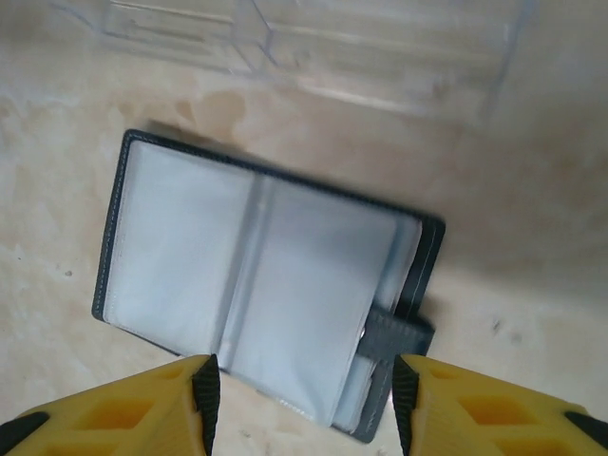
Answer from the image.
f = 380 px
Which is the more faraway one, pixel x=77, y=40 or pixel x=421, y=332?
[A] pixel x=421, y=332
[B] pixel x=77, y=40
B
Quick check: how far is pixel x=94, y=29 from pixel x=229, y=81?
[A] 19.6 centimeters
[B] 4.2 centimeters
[C] 9.0 centimeters
[D] 42.5 centimeters
C
Find the depth of pixel x=320, y=279.
[A] 10.0 centimeters
[B] 24.4 centimeters
[C] 15.6 centimeters
[D] 6.4 centimeters
C
Am I right that pixel x=573, y=39 is closer to the camera than pixel x=160, y=139, or not?
[A] Yes
[B] No
A
Distance of pixel x=229, y=81 from the lens?
[A] 17.8 centimeters
[B] 11.7 centimeters
A
Pixel x=94, y=29 — depth?
[A] 9.9 centimeters
[B] 20.1 centimeters
[C] 14.1 centimeters
[D] 6.9 centimeters
B
Distance of pixel x=160, y=139 relative to pixel x=421, y=332?
[A] 69.6 centimeters
[B] 14.8 centimeters
[C] 41.6 centimeters
[D] 24.8 centimeters
B
